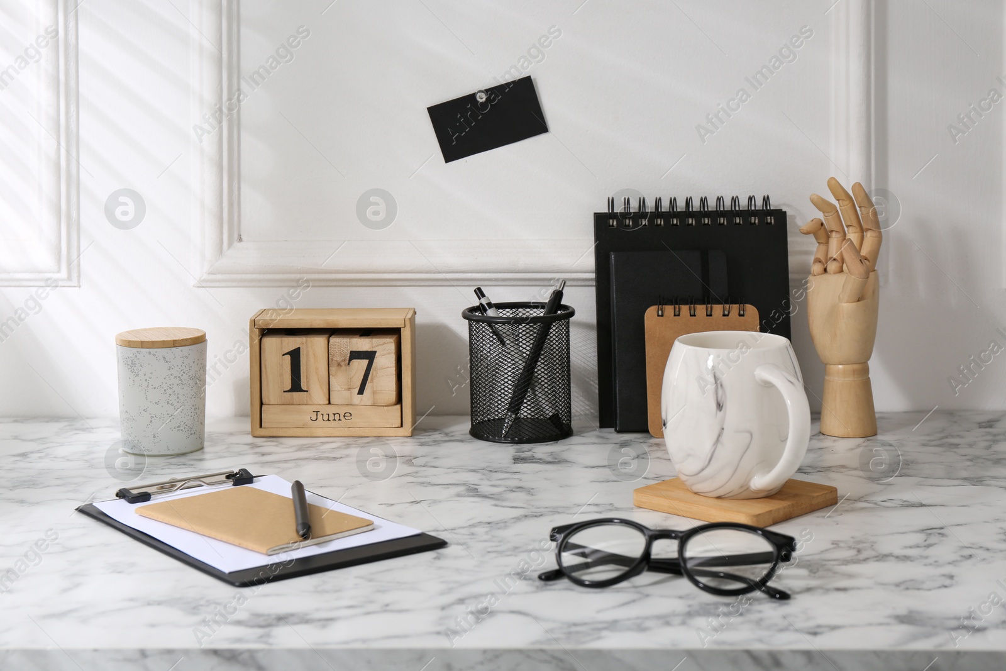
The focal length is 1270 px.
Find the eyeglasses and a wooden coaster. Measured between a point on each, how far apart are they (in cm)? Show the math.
Eyeglasses: pixel (693, 558), depth ~ 75.2 cm
Wooden coaster: pixel (737, 508), depth ~ 83.0 cm
Offset across the image ~ 4.4 cm
Depth offset = 83.0 - 75.2 = 7.8 cm
Total distance = sqrt(offset across the image**2 + depth offset**2) = sqrt(4.4**2 + 7.8**2) = 9.0 cm
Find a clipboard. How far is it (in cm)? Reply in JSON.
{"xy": [273, 565], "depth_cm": 76.2}
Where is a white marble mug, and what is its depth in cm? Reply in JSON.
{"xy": [734, 414], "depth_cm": 82.5}
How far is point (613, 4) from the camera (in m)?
1.17
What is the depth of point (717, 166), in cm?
118.2
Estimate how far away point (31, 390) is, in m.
1.21
